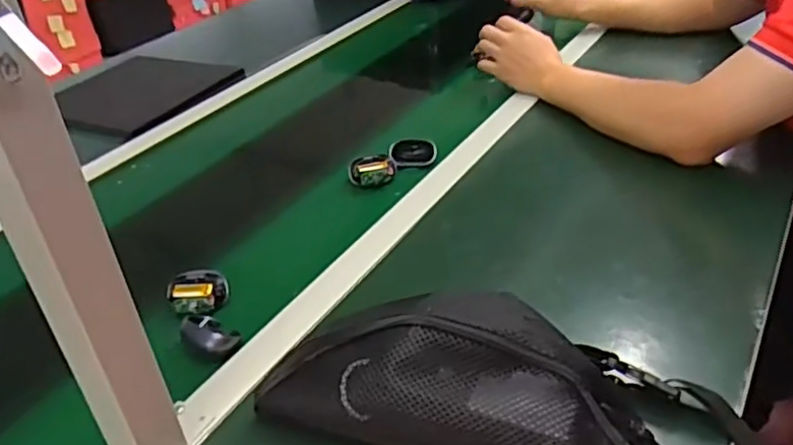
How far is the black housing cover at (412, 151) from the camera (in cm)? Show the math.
Edge pixels: (388, 153), (437, 152)
Actual size: about 6.0 cm
Size in pixels = sqrt((437 - 388)^2 + (153 - 152)^2) = 49 px
Focal length: about 680 px
Depth = focal length * actual size / size in pixels = 680 * 6.0 / 49 = 83.3 cm
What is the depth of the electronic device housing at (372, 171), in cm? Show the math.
Edge pixels: (348, 171), (396, 171)
Actual size: about 5.7 cm
Size in pixels = 396 - 348 = 48 px
Depth = focal length * actual size / size in pixels = 680 * 5.7 / 48 = 80.8 cm
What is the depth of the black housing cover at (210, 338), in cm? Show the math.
Edge pixels: (182, 320), (234, 352)
Actual size: about 5.5 cm
Size in pixels = sqrt((234 - 182)^2 + (352 - 320)^2) = 61 px
Depth = focal length * actual size / size in pixels = 680 * 5.5 / 61 = 61.3 cm
